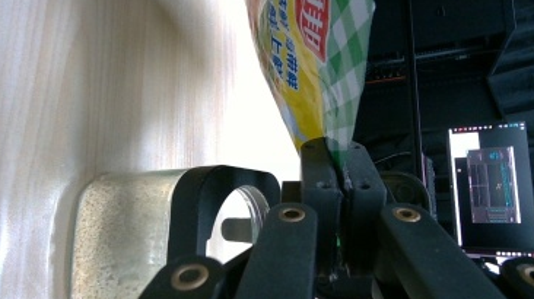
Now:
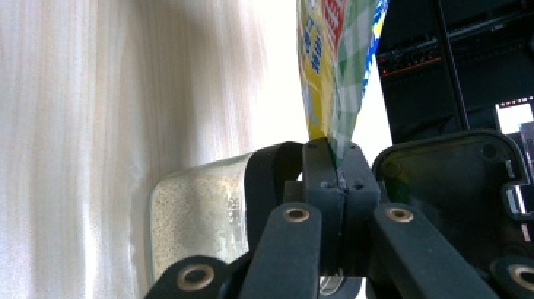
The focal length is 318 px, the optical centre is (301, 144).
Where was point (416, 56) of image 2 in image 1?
[385, 71]
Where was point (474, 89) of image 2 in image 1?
[433, 112]
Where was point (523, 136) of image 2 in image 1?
[468, 162]
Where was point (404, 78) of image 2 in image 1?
[372, 90]
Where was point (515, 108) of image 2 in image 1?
[466, 135]
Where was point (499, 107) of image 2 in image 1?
[452, 132]
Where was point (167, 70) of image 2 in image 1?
[117, 69]
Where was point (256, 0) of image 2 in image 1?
[224, 5]
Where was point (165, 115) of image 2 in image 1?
[109, 115]
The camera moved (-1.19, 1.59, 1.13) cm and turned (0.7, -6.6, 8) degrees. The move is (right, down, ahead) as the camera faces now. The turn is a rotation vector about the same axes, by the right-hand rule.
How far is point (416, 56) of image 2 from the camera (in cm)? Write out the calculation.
Same point in image 1: (385, 71)
Lens distortion: small
Without the rotation = (385, 71) rotated by (-0.7, 6.6, -8) degrees = (414, 59)
Shift in y = 59 - 56 = 3 px, too small to triangulate
Estimated depth ≈ 201.9 cm
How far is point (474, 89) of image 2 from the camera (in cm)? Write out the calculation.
Same point in image 1: (433, 112)
Lens distortion: small
Without the rotation = (433, 112) rotated by (-0.7, 6.6, -8) degrees = (472, 93)
Shift in y = 93 - 89 = 4 px, too small to triangulate
Estimated depth ≈ 171.2 cm
